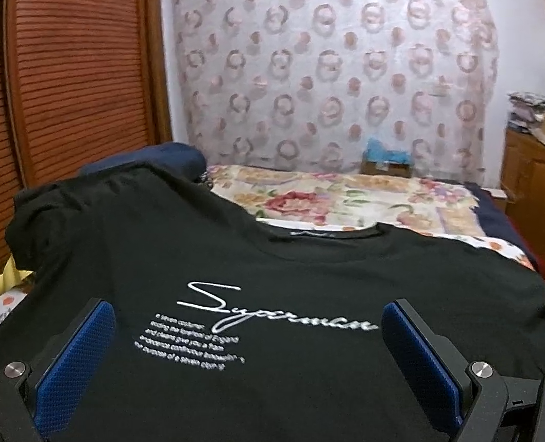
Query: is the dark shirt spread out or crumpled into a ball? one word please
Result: spread
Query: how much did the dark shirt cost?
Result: i can't tell its price from the photo.
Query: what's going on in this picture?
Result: a black shirt with white lettering is laid out in front of two gripper fingers with blue inner pads, with floral fabric and a pale curtain with a ring pattern behind it.
Query: Tell me the distance from the camera to point (442, 437). (in centimeters) Just the number.
Result: 18
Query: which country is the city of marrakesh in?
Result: marrakesh is in morocco.
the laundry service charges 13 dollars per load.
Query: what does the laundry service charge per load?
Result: it charges 13 dollars per load.
Query: Which of the T-shirt at (251, 427) and the point at (328, 195) is at the front, depth-wise?
Result: T-shirt
